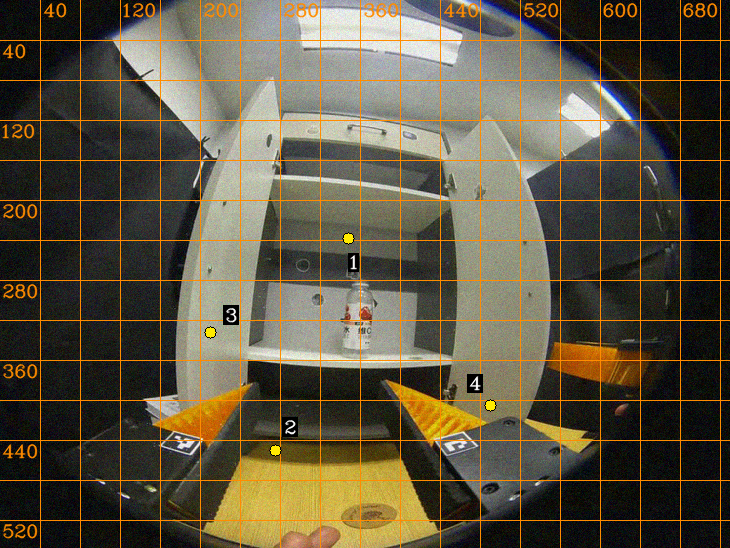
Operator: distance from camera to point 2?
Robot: 46.2 cm
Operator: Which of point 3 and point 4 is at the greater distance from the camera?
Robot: Point 4
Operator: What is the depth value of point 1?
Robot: 75.9 cm
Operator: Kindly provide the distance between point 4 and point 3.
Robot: 46.9 cm
